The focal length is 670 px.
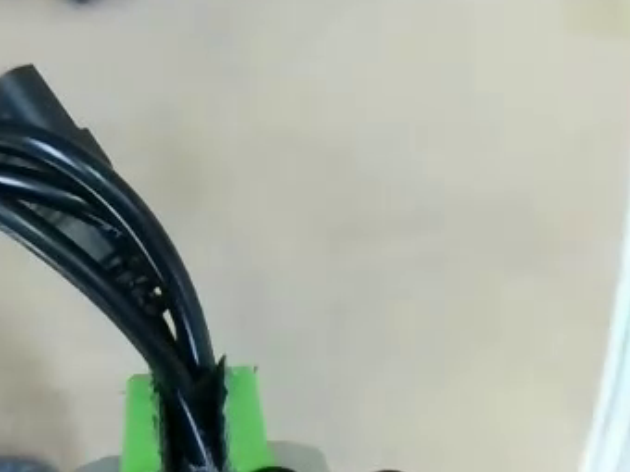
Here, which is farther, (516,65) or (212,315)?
(212,315)

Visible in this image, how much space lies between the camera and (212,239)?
0.299 meters

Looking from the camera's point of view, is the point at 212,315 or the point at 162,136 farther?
the point at 212,315

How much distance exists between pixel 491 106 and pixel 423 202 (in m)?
0.053

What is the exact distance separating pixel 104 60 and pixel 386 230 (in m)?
0.144

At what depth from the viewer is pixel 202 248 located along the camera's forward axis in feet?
0.985

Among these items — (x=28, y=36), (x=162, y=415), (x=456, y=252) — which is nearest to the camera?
(x=162, y=415)

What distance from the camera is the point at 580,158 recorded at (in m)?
0.299

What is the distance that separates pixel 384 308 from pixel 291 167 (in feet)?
0.273

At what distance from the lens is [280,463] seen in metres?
0.113

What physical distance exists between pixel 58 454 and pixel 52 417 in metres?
0.027

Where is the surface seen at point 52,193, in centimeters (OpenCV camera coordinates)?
(-5.1, -0.9, 12.5)

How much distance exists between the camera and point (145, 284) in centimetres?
13.6

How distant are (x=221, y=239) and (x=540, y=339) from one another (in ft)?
0.565

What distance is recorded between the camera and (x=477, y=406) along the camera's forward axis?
1.144 feet

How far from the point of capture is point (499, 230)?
310 mm

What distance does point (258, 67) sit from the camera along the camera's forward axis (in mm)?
271

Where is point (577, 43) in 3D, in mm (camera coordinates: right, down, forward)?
(119, -85, 278)

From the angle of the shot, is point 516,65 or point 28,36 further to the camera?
point 516,65

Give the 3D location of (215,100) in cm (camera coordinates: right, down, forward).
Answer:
(-4.0, -5.7, 27.5)

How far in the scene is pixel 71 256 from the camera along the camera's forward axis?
0.121 meters

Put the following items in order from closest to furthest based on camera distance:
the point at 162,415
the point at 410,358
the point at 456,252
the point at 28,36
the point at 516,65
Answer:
the point at 162,415 → the point at 28,36 → the point at 516,65 → the point at 456,252 → the point at 410,358
